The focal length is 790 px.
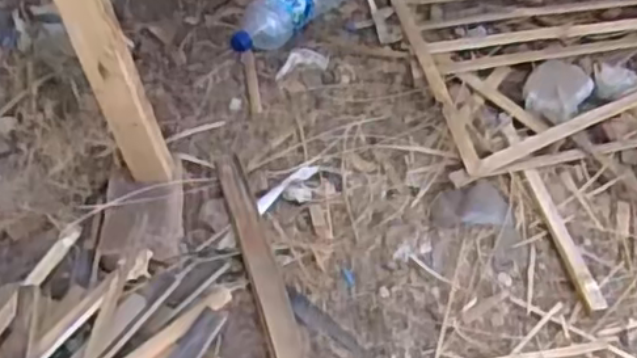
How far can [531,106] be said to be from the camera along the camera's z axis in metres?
1.173

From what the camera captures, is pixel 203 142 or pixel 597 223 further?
pixel 203 142

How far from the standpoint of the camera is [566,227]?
1.019 meters

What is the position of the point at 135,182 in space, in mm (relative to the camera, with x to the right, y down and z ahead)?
(-240, 5, 1062)

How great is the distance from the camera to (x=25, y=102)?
1.203m

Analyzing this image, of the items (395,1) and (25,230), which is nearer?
(25,230)

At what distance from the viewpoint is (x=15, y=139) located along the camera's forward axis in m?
1.158

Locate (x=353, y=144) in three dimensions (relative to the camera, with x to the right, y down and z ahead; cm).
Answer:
(5.1, -5.0, 115.0)

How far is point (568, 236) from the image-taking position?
1.001 m

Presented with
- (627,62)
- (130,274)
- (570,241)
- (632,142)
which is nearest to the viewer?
(130,274)

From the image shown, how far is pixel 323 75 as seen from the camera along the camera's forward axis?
1.275m

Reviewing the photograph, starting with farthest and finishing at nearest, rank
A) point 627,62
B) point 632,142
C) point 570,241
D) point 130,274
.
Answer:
point 627,62 → point 632,142 → point 570,241 → point 130,274

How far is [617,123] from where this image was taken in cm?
113.6

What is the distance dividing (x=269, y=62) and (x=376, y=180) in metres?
0.318

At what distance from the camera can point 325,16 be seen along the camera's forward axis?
1325mm

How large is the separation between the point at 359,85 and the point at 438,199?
0.921 feet

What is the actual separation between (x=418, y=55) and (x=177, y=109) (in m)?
0.381

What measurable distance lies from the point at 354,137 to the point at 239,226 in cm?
24.8

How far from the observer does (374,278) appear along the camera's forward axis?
3.194 feet

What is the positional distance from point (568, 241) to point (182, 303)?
48.0 centimetres

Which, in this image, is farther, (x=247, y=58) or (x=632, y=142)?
(x=247, y=58)

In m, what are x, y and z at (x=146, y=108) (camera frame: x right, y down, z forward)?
(-0.209, -0.087, 0.978)

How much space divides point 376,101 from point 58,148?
0.472m
